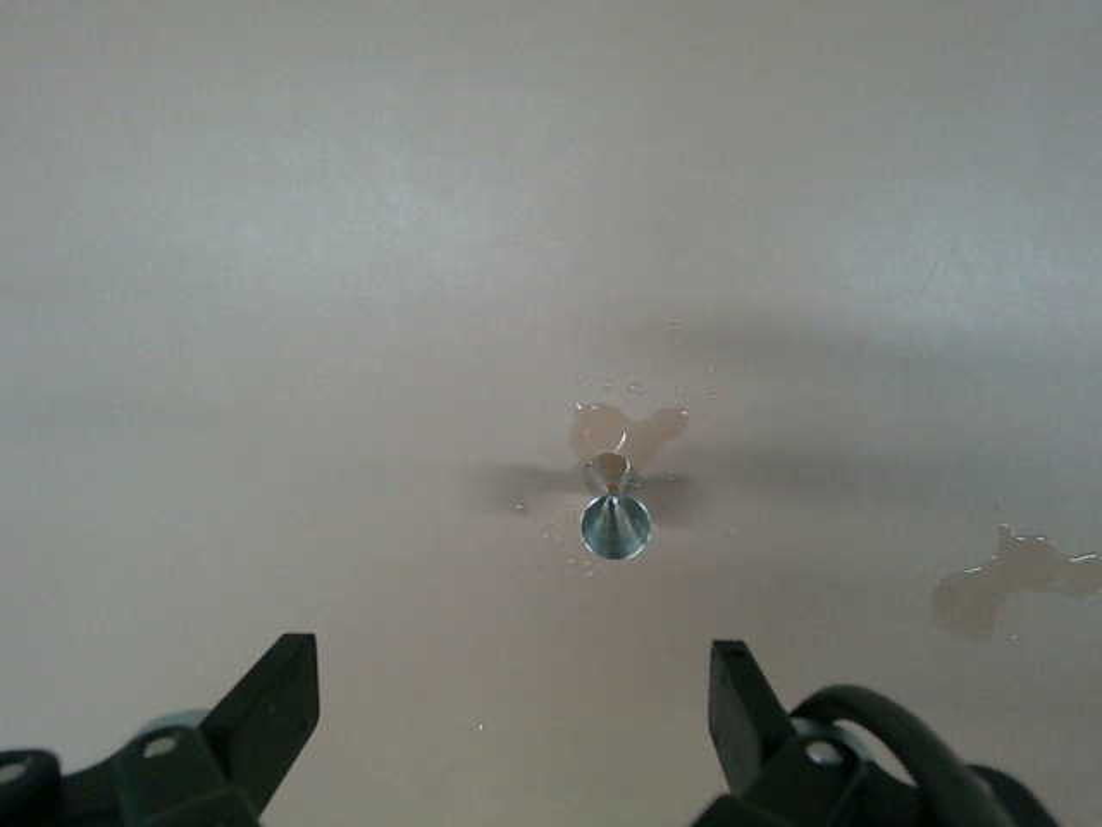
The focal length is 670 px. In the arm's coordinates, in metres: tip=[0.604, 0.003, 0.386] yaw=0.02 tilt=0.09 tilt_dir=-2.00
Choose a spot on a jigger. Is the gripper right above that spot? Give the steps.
Jigger: pixel (615, 522)
Spot straight below the gripper: (562, 415)
Error right in the image ≈ 0.039 m
Error up in the image ≈ -0.058 m
Image right, in the arm's axes = (cos(yaw), sin(yaw)) = (cos(0.02), sin(0.02)) = (1.000, 0.020)
Image up, in the arm's axes = (-sin(yaw), cos(yaw)) = (-0.020, 1.000)
Move = error right × image right + error up × image up = 0.039 × (1.000, 0.020) + (-0.058) × (-0.020, 1.000) = (0.040, -0.057) m
Target = tip + move = (0.604, 0.003) + (0.040, -0.057) = (0.644, -0.054) m
Length of the move = √(0.040² + (-0.057)²) = 0.070 m
Lined up (within 0.02 m)? 0.070 ≥ 0.02, so no
